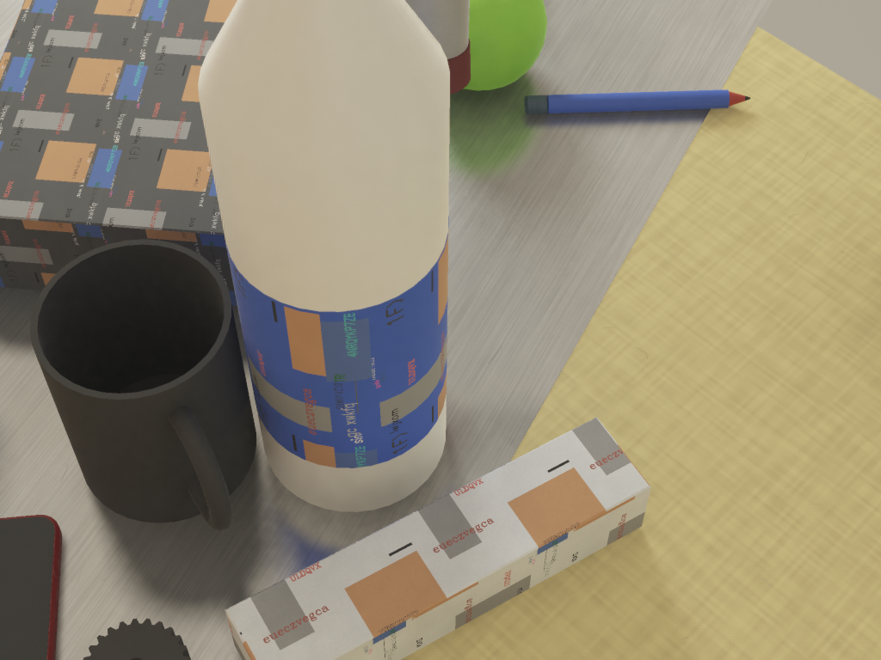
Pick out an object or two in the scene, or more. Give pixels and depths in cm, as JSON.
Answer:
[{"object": "pen", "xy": [631, 101], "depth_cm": 80.4}]

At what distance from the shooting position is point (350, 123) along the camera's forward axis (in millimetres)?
465

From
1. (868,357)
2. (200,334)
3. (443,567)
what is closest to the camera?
(443,567)

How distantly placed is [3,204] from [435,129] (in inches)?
11.59

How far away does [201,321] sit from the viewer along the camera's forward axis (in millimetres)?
656

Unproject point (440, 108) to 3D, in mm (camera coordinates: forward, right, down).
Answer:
(487, 0, -76)

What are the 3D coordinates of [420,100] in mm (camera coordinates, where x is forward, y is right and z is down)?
(478, -7, -77)

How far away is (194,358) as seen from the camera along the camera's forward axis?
2.250 feet

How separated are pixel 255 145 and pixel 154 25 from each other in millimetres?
327

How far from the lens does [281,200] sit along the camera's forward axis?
0.486 metres

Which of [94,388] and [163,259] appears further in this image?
[94,388]

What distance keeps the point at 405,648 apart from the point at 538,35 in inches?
13.97

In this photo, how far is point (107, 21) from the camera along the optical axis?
770 millimetres

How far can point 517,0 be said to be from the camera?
0.773 m

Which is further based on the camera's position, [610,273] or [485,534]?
[610,273]

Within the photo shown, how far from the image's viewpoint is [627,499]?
2.036 ft

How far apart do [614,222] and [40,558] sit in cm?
34.1

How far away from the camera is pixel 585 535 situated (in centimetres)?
62.5
